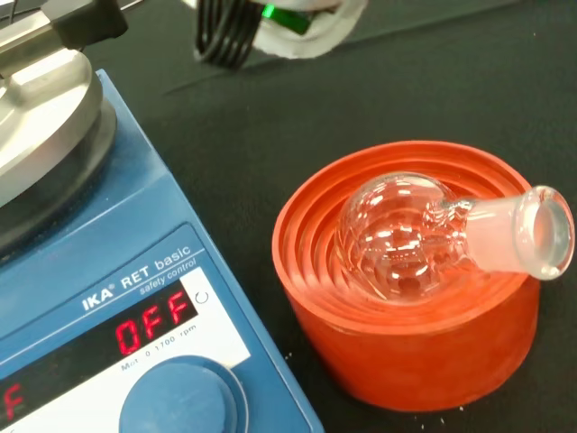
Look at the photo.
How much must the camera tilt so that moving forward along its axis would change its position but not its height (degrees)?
42

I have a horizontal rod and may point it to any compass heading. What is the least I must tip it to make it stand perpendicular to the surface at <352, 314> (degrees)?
53

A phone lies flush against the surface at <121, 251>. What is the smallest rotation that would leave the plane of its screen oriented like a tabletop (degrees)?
15

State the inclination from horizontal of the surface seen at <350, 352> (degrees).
89

